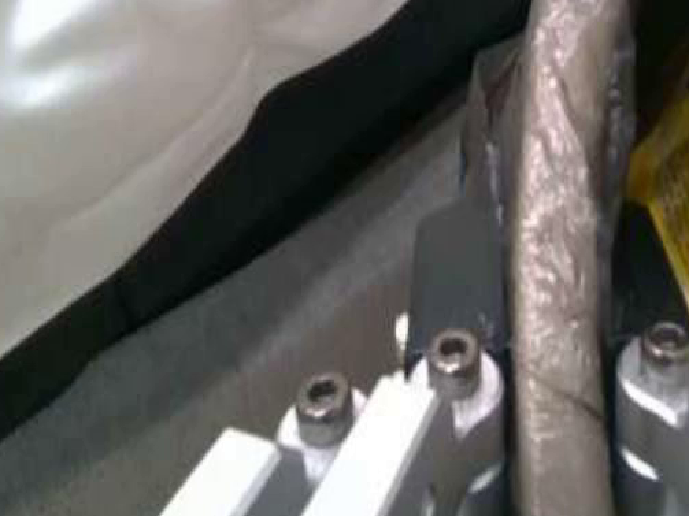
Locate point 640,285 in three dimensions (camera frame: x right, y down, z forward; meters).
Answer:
(0.051, 0.004, 0.108)

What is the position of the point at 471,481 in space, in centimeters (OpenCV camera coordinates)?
(1.9, 2.4, 9.8)

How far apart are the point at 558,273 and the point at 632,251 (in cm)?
2.5

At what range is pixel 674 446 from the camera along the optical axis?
88 millimetres

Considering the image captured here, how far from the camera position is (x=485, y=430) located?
95 millimetres

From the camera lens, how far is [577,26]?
102 mm

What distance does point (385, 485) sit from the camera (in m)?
0.080

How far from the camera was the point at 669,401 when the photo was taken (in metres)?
0.090

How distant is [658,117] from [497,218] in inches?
3.93

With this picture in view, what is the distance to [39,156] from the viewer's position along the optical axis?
8.92 inches

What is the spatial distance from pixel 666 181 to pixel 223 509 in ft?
0.521

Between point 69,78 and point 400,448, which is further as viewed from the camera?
point 69,78

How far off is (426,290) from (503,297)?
1.3 centimetres

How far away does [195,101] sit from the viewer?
0.261 metres

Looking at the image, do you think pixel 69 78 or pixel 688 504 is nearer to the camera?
pixel 688 504

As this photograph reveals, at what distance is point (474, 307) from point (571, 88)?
31 millimetres

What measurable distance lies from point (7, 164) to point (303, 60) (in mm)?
130

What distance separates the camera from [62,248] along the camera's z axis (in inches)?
10.52

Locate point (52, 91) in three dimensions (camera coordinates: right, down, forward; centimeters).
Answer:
(-8.8, -3.9, 21.6)

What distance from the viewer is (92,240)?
0.276m

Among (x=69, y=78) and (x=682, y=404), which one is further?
(x=69, y=78)
